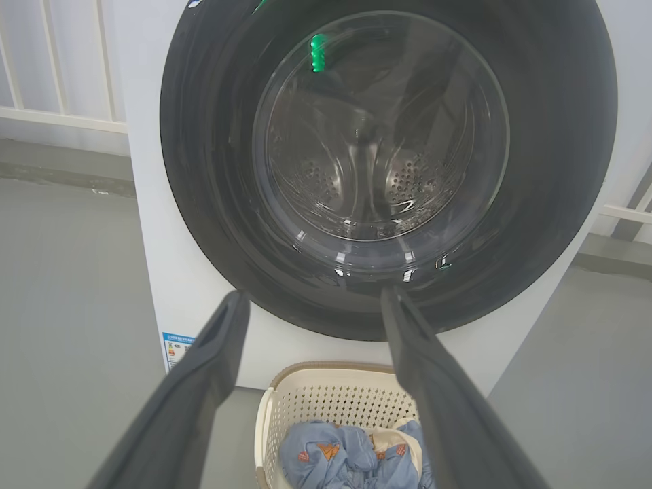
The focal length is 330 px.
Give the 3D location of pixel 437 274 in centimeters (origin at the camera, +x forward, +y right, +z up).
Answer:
(43.3, 14.3, -3.9)

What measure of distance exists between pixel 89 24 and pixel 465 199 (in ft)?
3.950

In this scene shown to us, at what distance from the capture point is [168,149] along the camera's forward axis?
0.356 metres

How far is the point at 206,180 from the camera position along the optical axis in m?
0.378

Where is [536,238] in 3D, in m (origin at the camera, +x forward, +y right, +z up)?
(0.376, 0.238, 0.006)

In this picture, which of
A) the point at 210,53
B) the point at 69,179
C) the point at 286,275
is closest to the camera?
the point at 210,53

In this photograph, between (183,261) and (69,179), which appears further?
(69,179)

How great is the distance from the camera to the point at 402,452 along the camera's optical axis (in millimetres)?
465

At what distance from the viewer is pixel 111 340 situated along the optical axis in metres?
0.668

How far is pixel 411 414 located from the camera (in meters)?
0.559

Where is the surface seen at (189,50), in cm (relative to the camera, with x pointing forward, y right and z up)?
(30.6, -12.9, 18.3)

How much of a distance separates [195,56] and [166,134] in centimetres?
8.6

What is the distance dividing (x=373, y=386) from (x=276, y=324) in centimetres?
18.9

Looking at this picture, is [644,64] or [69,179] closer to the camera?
[644,64]

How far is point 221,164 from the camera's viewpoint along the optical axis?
0.380 metres

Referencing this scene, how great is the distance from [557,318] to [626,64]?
0.825m

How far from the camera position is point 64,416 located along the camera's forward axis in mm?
526

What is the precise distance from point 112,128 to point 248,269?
103.3 cm

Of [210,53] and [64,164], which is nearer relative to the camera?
[210,53]

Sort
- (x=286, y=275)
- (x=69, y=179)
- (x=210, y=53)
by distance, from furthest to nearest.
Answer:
(x=69, y=179) → (x=286, y=275) → (x=210, y=53)

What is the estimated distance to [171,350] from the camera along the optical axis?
565 mm

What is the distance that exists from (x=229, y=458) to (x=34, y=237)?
0.868 metres

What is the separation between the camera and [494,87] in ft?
1.098
